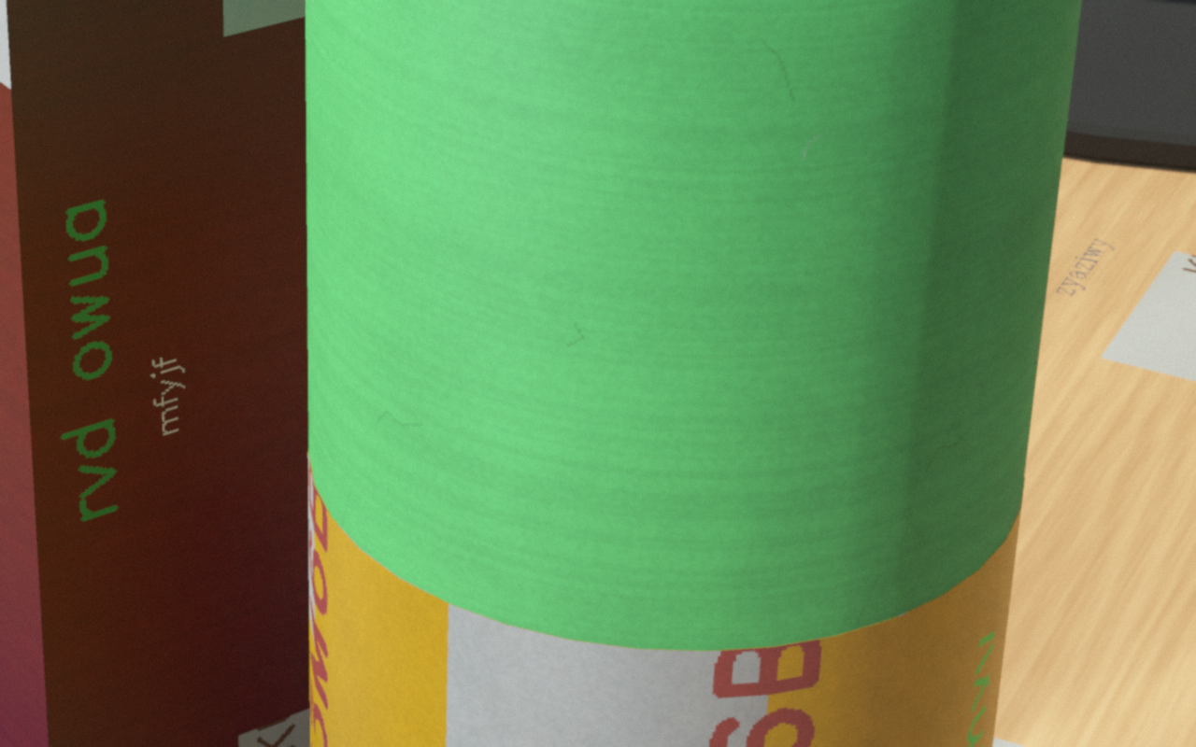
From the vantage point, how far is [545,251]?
33.9 cm

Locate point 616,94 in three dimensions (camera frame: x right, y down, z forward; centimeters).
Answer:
(0.2, -2.8, 32.8)

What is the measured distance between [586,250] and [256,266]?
0.119 meters

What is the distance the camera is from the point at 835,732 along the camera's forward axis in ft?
1.219

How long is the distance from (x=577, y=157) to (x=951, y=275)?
0.148ft

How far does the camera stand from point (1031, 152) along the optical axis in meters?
0.352

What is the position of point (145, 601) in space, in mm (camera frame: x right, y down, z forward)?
(-65, 33, 461)

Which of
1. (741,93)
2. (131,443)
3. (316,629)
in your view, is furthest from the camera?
(131,443)

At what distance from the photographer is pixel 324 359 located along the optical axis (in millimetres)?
375

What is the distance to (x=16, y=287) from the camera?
426mm

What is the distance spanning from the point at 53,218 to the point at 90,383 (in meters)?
0.027

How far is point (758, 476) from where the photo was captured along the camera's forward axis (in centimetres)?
35.0

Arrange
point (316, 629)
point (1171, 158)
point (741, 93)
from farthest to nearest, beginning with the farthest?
point (1171, 158)
point (316, 629)
point (741, 93)

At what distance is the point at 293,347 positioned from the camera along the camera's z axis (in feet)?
1.503

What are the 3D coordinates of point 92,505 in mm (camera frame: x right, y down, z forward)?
(-70, 18, 448)

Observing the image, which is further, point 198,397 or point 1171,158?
point 1171,158

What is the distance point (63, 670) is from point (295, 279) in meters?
0.065

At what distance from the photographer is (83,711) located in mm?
463

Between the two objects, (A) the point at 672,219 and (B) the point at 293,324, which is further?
(B) the point at 293,324

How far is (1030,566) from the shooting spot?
66.7cm

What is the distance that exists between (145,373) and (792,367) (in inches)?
5.09

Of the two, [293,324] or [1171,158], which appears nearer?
[293,324]

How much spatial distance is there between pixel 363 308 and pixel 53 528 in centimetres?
10.2
